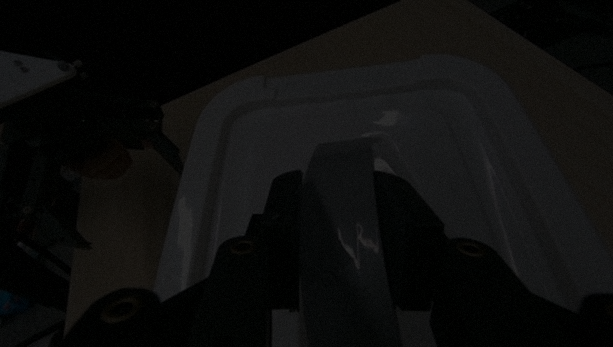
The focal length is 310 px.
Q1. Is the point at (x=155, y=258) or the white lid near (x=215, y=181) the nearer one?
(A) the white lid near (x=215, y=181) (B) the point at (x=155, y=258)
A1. A

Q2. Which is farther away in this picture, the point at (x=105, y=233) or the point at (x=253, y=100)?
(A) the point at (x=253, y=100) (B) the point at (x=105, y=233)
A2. B

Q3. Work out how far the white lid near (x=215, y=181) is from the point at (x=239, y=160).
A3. 1.8 centimeters

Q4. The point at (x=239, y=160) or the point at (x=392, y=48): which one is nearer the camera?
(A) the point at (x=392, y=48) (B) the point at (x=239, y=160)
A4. B

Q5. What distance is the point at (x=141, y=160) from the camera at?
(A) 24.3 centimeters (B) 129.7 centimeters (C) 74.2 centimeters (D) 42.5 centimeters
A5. D

